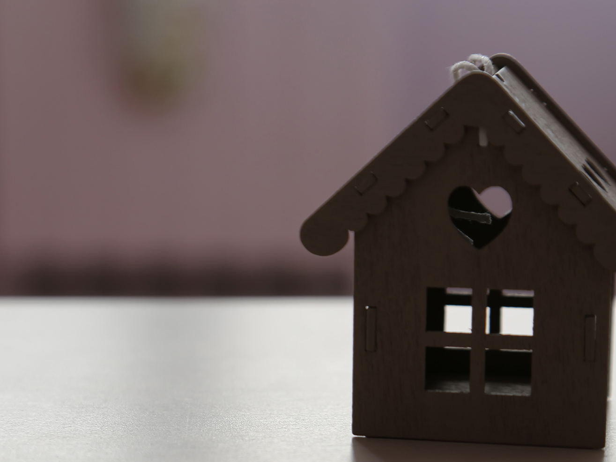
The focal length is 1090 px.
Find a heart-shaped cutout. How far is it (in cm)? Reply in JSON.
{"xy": [479, 213], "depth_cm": 24.6}
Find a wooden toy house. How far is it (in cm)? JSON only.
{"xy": [484, 270], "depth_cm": 20.7}
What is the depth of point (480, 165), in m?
0.206
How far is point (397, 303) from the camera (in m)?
0.211
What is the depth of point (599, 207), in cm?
19.8
